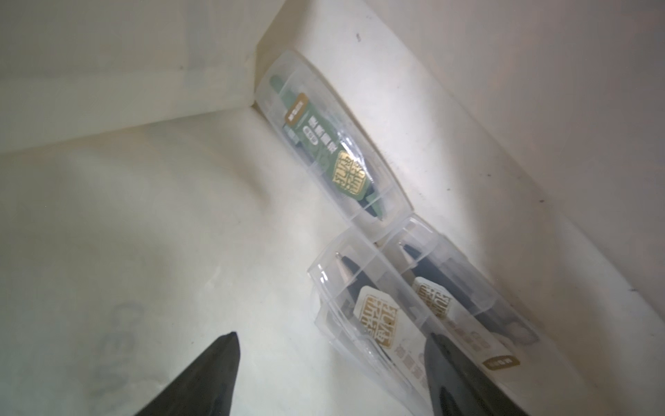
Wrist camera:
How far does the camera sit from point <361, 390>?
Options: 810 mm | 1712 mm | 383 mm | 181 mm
181 mm
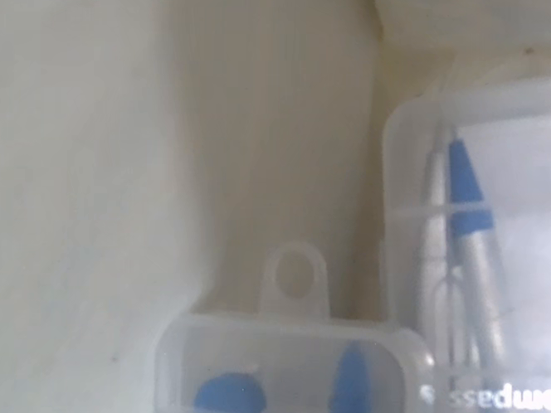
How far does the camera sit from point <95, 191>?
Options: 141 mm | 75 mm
75 mm
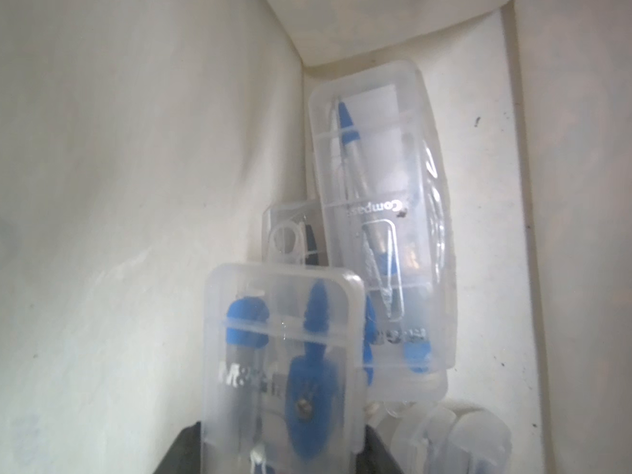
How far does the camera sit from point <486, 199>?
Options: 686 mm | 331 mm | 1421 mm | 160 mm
160 mm
